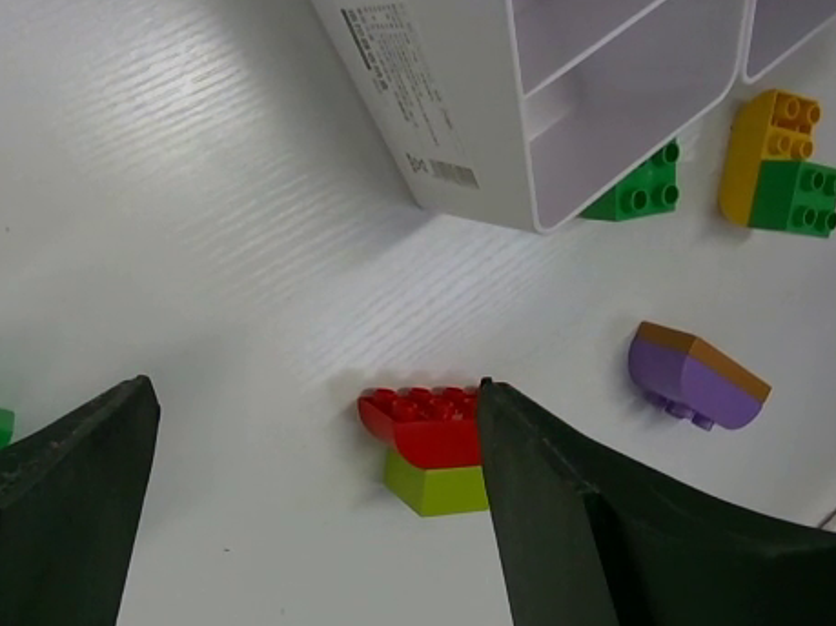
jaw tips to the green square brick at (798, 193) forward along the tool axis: 16 cm.
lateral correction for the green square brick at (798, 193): Right.
